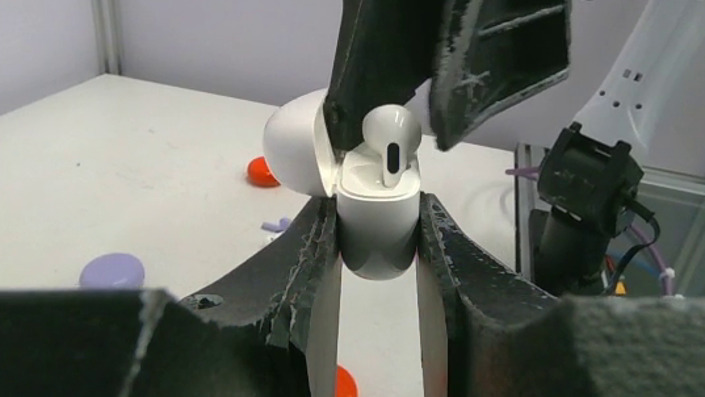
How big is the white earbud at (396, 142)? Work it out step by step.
Physical span ≈ 1.7 cm
Edges: (380, 105), (407, 167)
Span in pixels = √((407 − 380)² + (167 − 105)²) = 68 px
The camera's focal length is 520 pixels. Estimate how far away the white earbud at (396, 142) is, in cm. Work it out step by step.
Distance = focal length × physical span ÷ span in pixels = 520 × 1.7 ÷ 68 = 13.0 cm
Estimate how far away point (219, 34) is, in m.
0.856
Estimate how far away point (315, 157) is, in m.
0.121
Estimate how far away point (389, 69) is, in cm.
15.8
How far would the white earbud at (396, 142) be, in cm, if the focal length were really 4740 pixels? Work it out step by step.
Distance = focal length × physical span ÷ span in pixels = 4740 × 1.7 ÷ 68 = 118.5 cm
